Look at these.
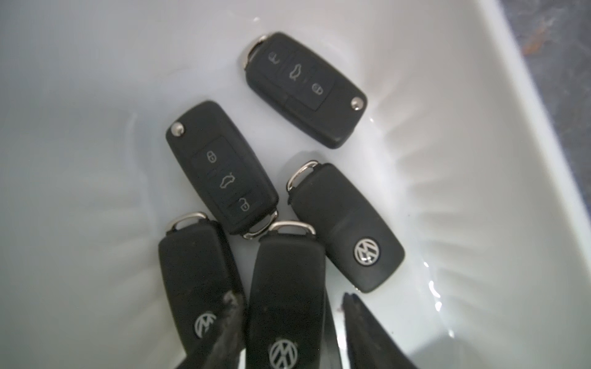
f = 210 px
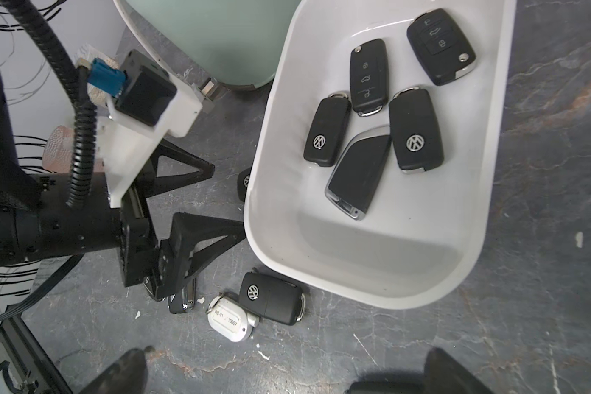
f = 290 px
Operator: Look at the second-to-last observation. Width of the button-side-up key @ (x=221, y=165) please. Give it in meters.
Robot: About 0.03 meters
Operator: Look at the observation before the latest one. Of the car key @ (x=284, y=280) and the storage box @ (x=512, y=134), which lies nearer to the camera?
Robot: The storage box
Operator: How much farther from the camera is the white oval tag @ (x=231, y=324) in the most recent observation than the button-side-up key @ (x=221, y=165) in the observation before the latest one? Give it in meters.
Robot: 0.17 meters
